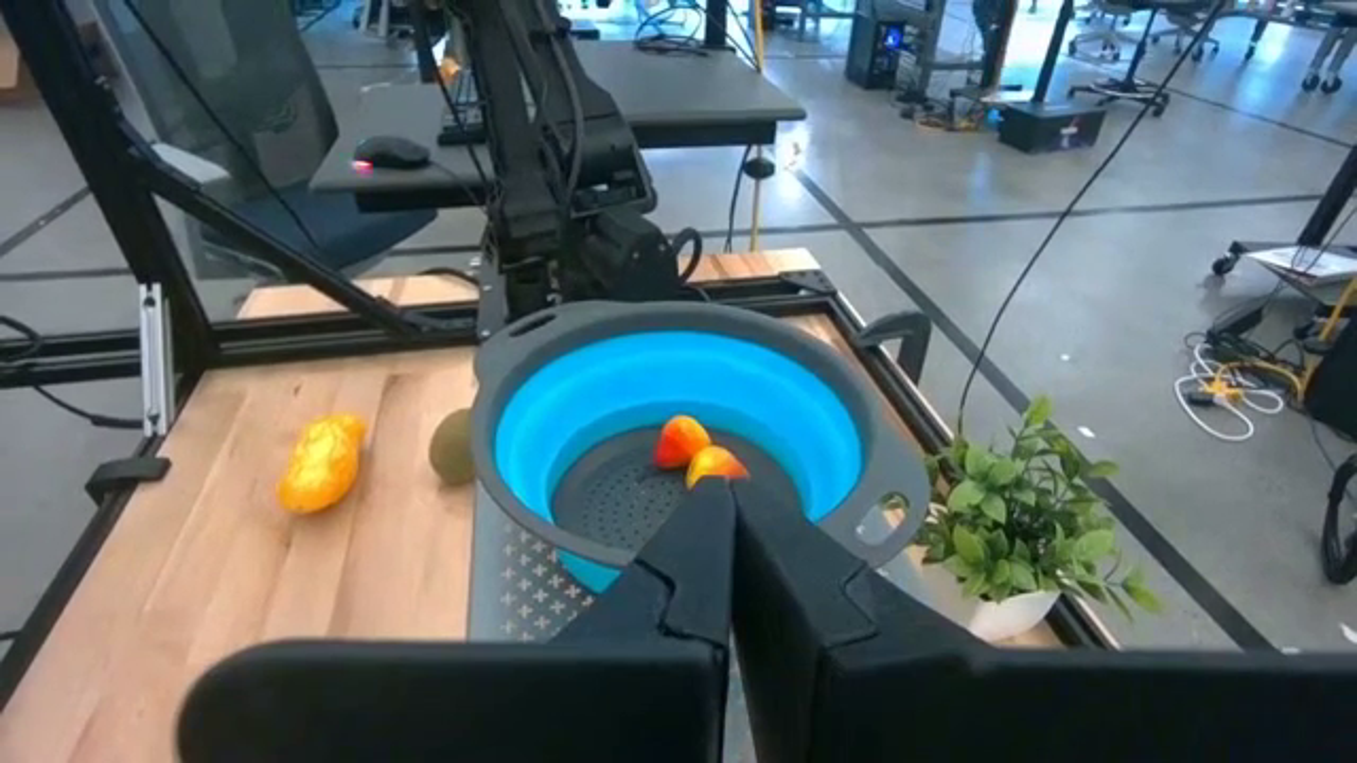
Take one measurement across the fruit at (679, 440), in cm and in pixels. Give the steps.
True size ≈ 3.4 cm
Edge pixels: (655, 462), (698, 424)
Size in the image = √((698 − 655)² + (462 − 424)²) = 57 px
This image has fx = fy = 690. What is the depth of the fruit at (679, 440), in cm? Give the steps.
Distance from the camera = focal length × true size / size in the image = 690 × 3.4 / 57 = 41.2 cm
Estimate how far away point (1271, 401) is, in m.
2.136
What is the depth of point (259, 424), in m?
0.673
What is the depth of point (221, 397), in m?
0.706
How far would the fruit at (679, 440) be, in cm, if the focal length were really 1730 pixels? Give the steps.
Distance from the camera = focal length × true size / size in the image = 1730 × 3.4 / 57 = 103.2 cm
